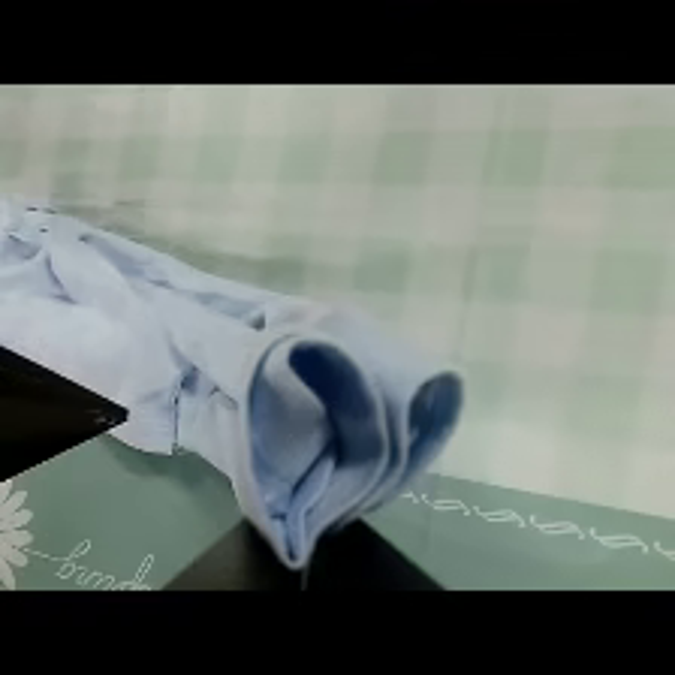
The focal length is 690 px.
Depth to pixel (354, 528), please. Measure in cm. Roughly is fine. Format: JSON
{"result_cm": 16}
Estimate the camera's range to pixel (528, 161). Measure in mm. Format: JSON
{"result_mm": 453}
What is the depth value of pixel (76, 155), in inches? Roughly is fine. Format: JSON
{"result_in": 25}
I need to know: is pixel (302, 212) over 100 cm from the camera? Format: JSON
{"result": false}
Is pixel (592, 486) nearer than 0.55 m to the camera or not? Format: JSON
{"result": true}
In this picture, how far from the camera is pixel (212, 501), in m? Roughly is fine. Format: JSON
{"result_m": 0.52}
